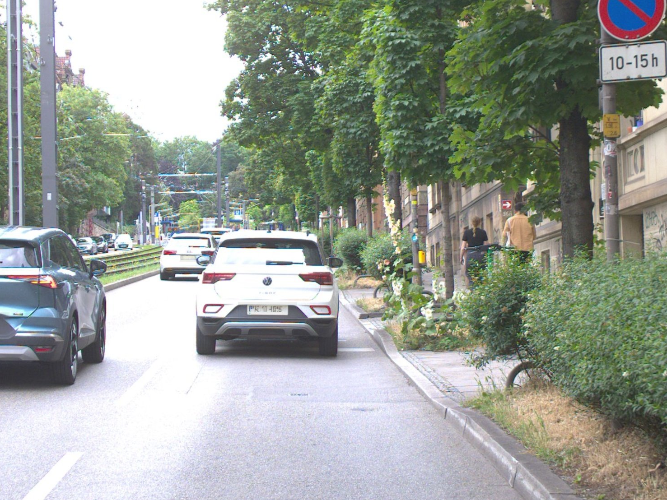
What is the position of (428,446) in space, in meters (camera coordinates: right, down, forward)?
(0.69, 1.41, 11.25)

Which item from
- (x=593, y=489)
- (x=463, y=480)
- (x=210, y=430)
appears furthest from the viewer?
(x=210, y=430)

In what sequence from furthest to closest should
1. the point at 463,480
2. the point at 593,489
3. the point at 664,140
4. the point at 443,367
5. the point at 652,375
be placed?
the point at 664,140 > the point at 443,367 > the point at 463,480 > the point at 593,489 > the point at 652,375

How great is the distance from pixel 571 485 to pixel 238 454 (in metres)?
3.01

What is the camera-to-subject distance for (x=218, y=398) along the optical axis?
1450cm

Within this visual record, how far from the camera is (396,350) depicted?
19.9m

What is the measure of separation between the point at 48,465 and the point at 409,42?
37.3ft

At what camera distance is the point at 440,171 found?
20.4m

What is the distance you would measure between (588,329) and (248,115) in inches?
1572

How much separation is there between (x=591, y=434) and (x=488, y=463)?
764mm

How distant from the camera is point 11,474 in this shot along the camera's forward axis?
32.1ft

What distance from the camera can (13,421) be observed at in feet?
40.7

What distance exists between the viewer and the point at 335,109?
3802 centimetres

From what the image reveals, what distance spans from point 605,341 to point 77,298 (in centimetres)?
803

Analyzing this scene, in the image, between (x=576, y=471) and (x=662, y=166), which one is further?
(x=662, y=166)

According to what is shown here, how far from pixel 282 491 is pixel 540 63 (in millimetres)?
3623

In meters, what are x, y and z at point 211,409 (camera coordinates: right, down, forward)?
(-1.07, 1.39, 13.52)

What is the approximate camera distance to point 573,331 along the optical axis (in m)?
8.47

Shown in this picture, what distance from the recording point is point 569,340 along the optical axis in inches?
331

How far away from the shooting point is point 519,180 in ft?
38.8

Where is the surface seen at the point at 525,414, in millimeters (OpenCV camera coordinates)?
(1374, 1175, 11112)

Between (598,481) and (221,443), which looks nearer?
(598,481)

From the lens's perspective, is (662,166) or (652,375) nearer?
(652,375)
